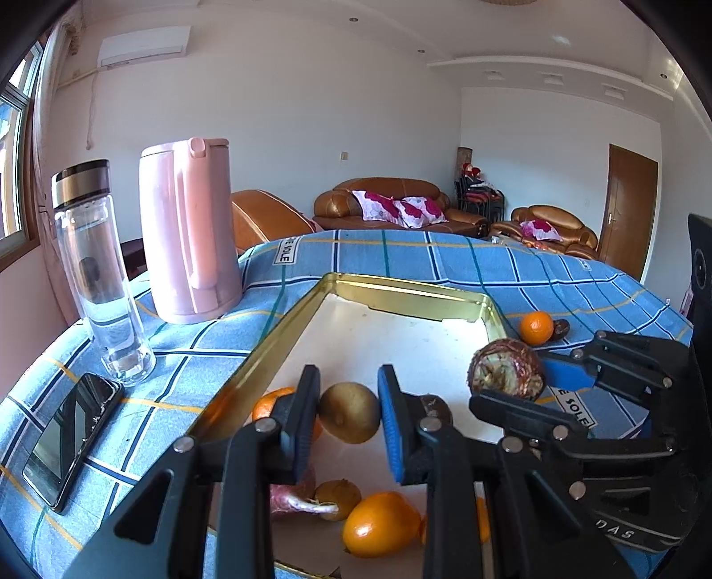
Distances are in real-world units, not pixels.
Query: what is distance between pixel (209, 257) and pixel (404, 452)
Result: 25.4cm
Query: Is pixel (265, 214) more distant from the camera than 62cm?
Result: Yep
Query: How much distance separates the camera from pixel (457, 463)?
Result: 6.0cm
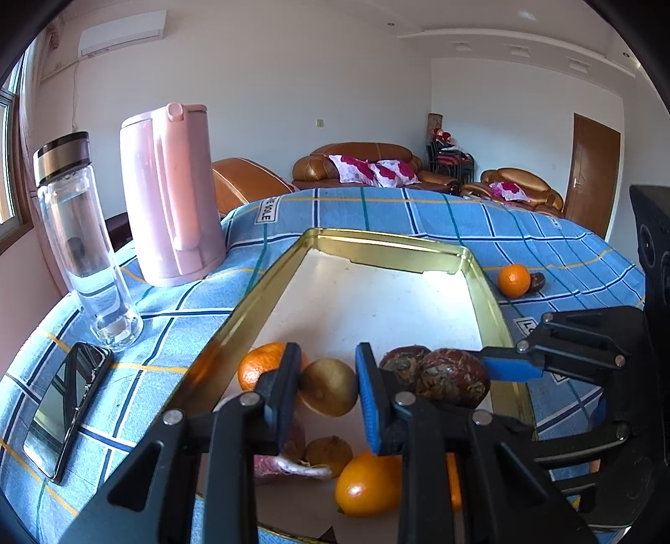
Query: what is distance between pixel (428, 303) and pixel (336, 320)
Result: 10.0cm
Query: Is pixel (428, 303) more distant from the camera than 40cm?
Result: Nope
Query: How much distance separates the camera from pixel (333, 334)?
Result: 21.4cm
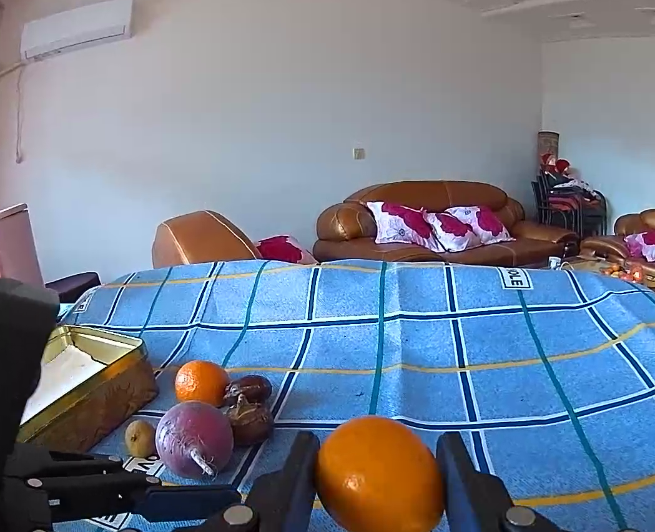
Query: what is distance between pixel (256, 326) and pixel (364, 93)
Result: 293.3cm
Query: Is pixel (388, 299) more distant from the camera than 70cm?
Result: Nope
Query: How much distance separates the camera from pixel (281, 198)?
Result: 280.9cm
